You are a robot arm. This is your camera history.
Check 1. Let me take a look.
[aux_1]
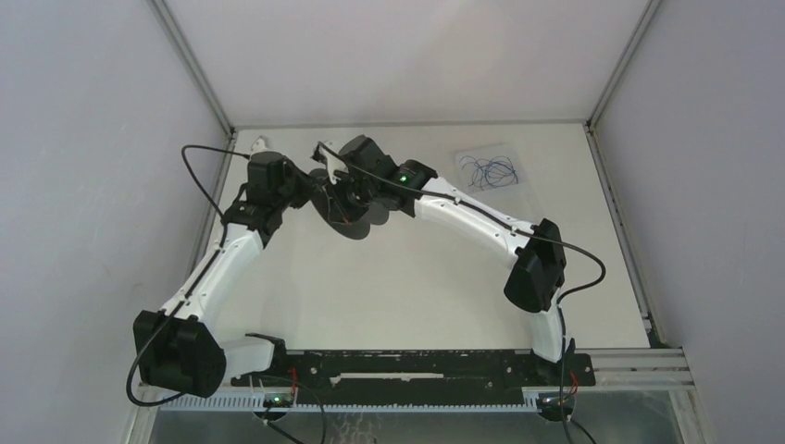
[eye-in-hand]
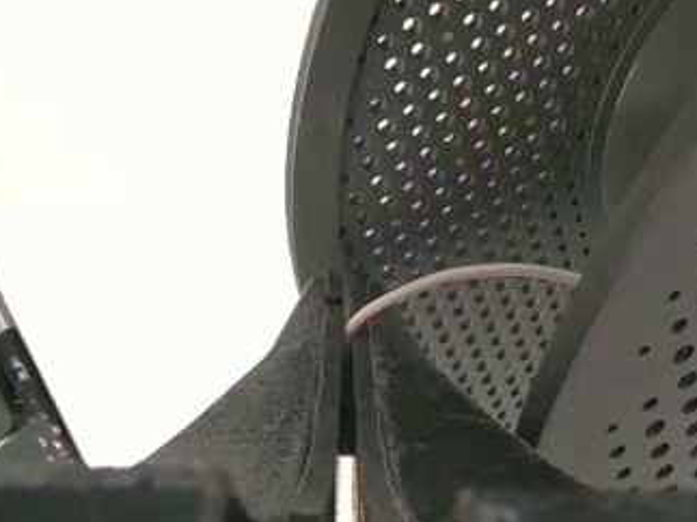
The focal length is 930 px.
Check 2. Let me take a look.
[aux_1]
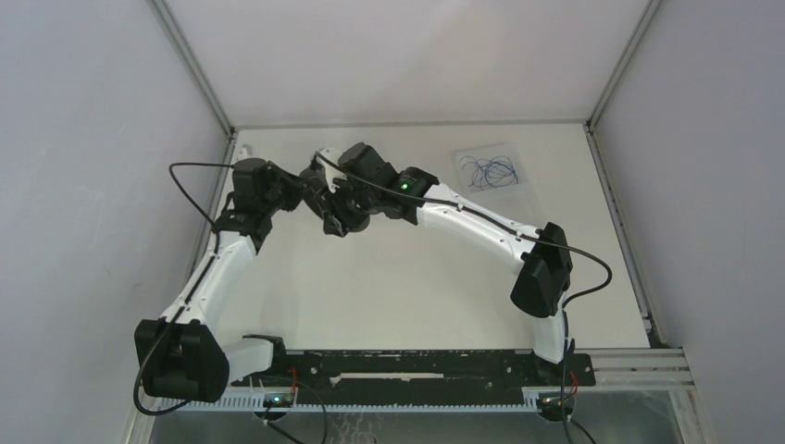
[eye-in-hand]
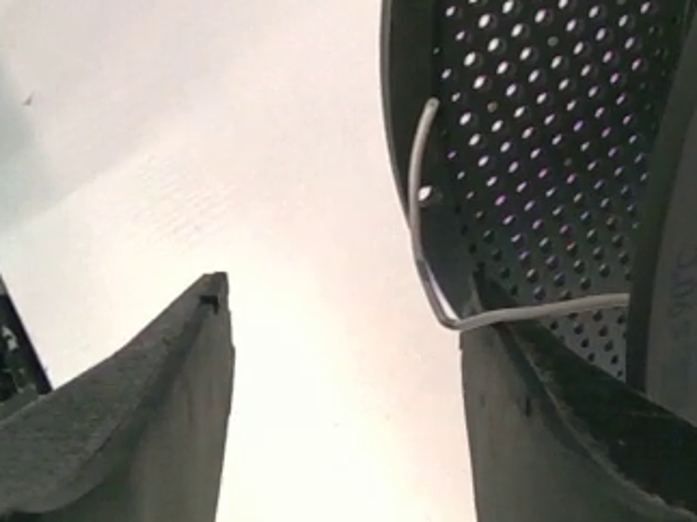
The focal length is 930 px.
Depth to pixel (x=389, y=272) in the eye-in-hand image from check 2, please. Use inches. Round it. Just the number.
15
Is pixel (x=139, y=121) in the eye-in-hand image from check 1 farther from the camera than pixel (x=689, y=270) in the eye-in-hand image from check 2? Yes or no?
Yes
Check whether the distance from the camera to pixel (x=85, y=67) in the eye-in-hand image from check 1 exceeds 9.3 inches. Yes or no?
Yes
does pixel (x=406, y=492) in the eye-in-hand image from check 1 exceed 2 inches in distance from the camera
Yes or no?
Yes
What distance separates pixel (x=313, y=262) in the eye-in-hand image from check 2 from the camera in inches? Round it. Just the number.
15
